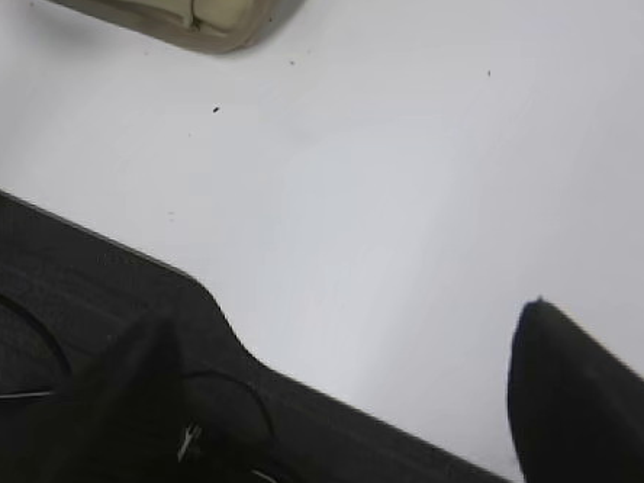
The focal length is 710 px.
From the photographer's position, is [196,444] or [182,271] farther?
[196,444]

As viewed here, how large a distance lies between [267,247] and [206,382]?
2.586 feet

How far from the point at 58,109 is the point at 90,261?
0.840 m

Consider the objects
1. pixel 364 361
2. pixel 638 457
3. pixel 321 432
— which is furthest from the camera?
pixel 321 432

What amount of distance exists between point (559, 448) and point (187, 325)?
1055mm

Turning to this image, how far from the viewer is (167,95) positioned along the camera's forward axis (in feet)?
1.188

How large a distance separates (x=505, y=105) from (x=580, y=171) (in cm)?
4.9

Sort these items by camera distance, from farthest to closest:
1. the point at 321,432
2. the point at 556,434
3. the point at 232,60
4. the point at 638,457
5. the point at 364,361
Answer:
the point at 321,432 → the point at 232,60 → the point at 364,361 → the point at 556,434 → the point at 638,457

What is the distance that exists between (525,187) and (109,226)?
0.199 metres

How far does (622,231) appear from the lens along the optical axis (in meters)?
0.322

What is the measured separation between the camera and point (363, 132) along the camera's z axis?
34.7 cm

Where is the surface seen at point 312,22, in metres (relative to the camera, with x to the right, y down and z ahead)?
(-0.005, -0.113, 0.366)

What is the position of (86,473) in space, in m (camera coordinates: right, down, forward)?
(-0.027, 0.026, 0.084)

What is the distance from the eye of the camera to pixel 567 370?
9.4cm

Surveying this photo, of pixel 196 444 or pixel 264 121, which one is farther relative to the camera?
pixel 196 444

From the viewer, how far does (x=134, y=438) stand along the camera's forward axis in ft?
0.326

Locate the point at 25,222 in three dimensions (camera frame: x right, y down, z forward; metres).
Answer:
(-0.482, -0.032, 1.189)

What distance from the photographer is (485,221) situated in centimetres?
32.9

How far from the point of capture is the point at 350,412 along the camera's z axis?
31.4 centimetres

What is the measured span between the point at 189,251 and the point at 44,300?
90.6cm

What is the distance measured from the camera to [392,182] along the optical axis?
0.339 m

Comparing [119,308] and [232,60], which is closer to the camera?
[232,60]

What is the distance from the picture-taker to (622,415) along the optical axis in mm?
83
